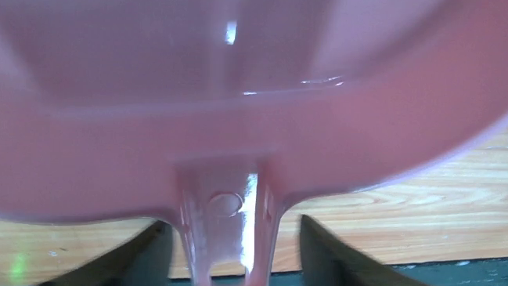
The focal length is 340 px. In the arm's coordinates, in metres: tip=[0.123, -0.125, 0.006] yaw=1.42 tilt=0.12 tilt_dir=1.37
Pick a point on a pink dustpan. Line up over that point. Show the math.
Pink dustpan: at (196, 106)
Spot straight below the gripper: (234, 219)
Error right in the picture ≈ -0.012 m
Error up in the picture ≈ 0.066 m
Picture right, in the arm's axes = (cos(yaw), sin(yaw)) = (cos(1.42), sin(1.42)) = (0.150, 0.989)
Picture up, in the arm's axes = (-sin(yaw), cos(yaw)) = (-0.989, 0.150)
Move = error right × picture right + error up × picture up = -0.012 × (0.150, 0.989) + 0.066 × (-0.989, 0.150) = (-0.067, -0.002) m
New position = tip + move = (0.123, -0.125) + (-0.067, -0.002) = (0.056, -0.127) m
Distance to move = √((-0.067)² + (-0.002)²) = 0.067 m
Lined up before the move (within 0.02 m)? 0.067 ≥ 0.02, so no
